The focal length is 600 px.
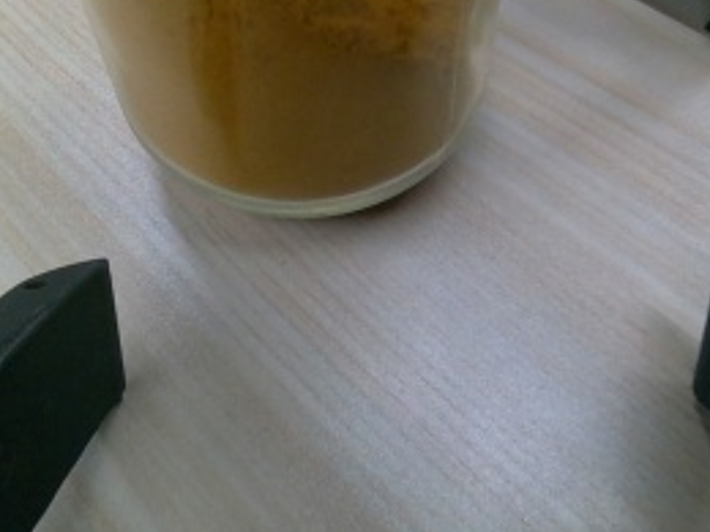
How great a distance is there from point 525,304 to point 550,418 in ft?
0.09

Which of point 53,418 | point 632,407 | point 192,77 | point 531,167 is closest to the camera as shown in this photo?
point 53,418

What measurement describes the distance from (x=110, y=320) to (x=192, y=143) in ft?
0.15

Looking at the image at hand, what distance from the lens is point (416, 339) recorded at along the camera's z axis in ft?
0.44

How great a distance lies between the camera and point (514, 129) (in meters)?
0.16

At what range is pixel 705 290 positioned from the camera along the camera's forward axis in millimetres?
141

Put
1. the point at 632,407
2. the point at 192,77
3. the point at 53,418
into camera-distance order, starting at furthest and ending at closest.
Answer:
the point at 632,407
the point at 192,77
the point at 53,418

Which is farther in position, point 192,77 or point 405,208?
point 405,208

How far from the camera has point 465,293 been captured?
0.460 ft

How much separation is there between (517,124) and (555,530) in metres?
0.10

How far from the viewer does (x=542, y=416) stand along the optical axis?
0.13 metres

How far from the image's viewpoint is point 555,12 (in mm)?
180

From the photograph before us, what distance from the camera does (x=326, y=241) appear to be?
0.478 ft

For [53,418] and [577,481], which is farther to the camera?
[577,481]

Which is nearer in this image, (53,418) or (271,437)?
(53,418)

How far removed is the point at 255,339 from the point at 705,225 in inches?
4.53

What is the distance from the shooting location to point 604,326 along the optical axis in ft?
0.45

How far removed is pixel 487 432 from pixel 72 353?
0.276ft

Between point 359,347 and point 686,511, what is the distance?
2.91 inches

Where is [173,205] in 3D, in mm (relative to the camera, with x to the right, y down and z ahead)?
(-46, -15, 149)

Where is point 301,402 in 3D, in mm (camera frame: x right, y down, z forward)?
(-11, 29, 129)

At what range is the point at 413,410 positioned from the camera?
0.13 m

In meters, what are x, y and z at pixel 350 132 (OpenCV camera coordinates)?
(-0.001, -0.027, 0.119)
